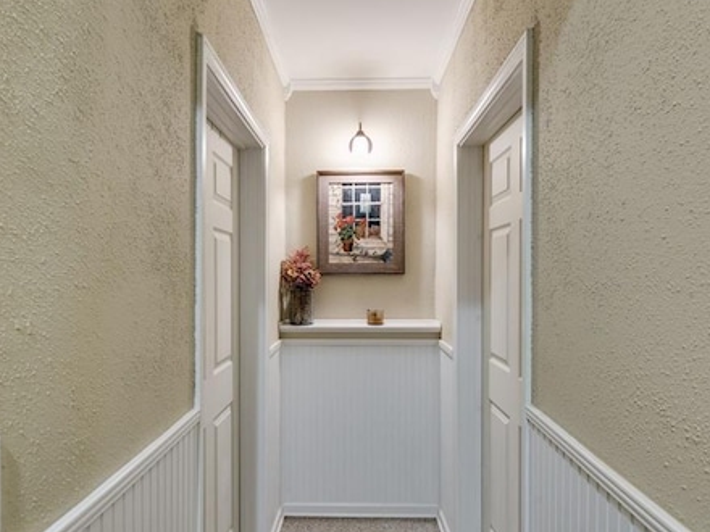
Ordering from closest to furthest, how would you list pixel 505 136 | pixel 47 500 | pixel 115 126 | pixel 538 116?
pixel 47 500 < pixel 115 126 < pixel 538 116 < pixel 505 136

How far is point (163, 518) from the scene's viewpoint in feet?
3.96

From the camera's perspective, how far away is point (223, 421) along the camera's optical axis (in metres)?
2.08

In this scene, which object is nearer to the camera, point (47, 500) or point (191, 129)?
point (47, 500)

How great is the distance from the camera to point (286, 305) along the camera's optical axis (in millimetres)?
2929

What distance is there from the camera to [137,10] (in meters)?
1.03

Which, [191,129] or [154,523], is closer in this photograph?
[154,523]

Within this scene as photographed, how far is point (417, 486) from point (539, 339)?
6.03 feet

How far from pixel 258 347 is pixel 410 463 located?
1.17 metres

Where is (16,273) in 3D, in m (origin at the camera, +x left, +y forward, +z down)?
(0.45, 0.67, 0.01)

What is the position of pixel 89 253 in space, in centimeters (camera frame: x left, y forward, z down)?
(45, 86, -2)

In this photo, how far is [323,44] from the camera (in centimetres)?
255

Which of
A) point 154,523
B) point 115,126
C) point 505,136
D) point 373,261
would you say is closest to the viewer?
point 115,126

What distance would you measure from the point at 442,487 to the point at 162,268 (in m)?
2.16

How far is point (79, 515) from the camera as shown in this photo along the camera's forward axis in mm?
812

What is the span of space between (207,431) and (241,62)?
1.37 m

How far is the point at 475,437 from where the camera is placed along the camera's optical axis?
7.83 feet

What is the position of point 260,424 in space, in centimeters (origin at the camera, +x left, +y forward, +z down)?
(44, 237, 74)

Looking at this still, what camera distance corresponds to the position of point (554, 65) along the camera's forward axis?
4.09ft

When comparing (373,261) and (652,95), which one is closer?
(652,95)

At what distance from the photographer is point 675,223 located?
0.77 meters

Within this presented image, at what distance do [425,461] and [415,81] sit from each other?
2190 millimetres

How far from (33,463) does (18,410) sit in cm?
9
